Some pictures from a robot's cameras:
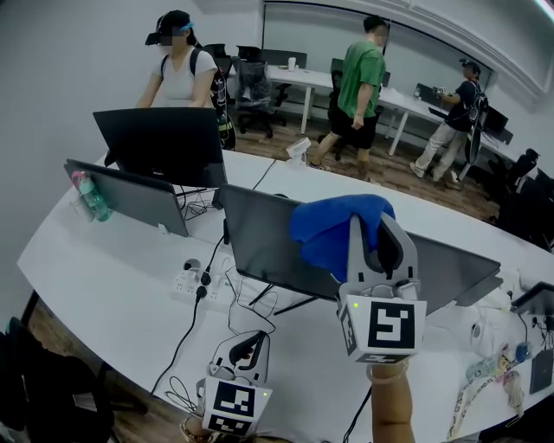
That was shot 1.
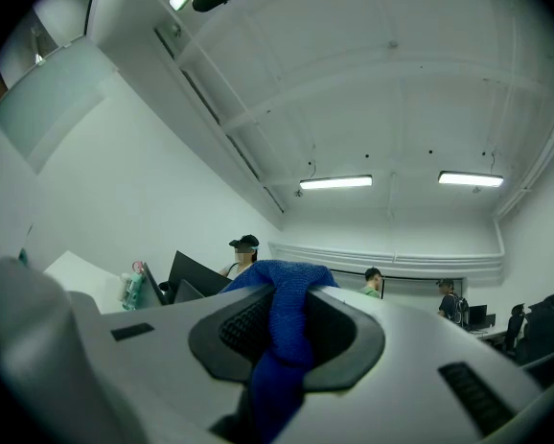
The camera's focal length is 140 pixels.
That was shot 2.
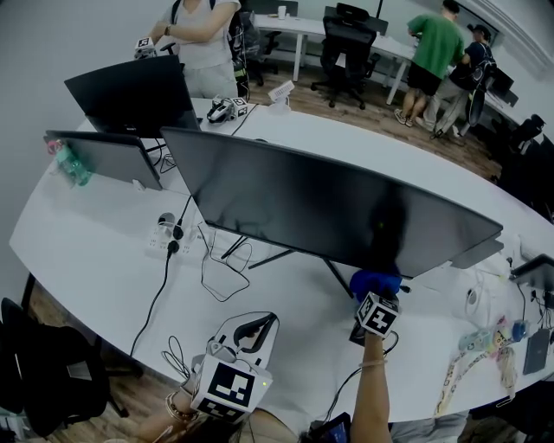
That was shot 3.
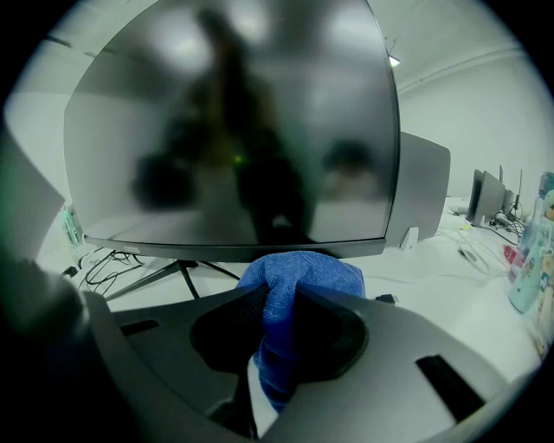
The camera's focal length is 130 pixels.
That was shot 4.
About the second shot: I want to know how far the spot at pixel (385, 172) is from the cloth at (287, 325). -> 261 centimeters.
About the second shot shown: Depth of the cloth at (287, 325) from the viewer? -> 9 centimeters.
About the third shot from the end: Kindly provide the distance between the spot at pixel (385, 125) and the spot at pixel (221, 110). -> 276 centimeters.
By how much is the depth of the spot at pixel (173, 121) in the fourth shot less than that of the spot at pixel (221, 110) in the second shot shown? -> 211 centimeters.
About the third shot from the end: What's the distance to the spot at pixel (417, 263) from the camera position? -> 187 centimeters.
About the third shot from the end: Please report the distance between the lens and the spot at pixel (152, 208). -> 150 centimeters.
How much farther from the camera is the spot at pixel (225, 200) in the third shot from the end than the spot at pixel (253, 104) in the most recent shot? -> 242 centimeters.
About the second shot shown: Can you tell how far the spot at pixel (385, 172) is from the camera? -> 187 centimeters.
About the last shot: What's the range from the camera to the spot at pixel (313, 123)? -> 7 centimeters.
